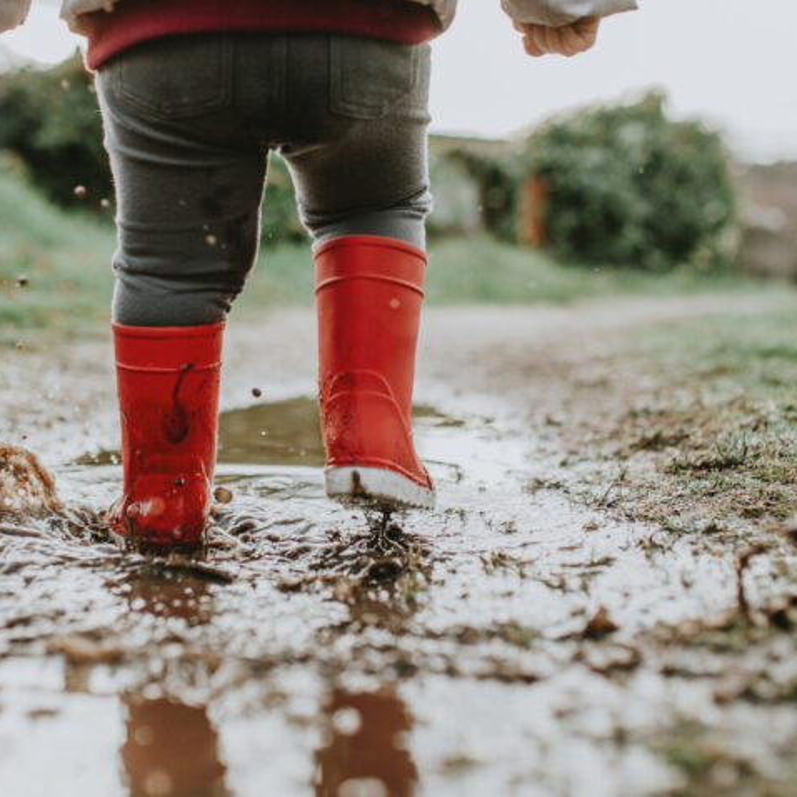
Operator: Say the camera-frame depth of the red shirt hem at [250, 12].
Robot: 100.6 centimetres
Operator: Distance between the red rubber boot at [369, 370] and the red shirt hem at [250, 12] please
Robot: 28.3 centimetres
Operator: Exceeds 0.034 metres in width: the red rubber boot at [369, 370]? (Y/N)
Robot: Y
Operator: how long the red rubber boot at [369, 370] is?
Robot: 20.4 centimetres
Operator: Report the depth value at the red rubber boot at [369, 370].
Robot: 110.8 centimetres
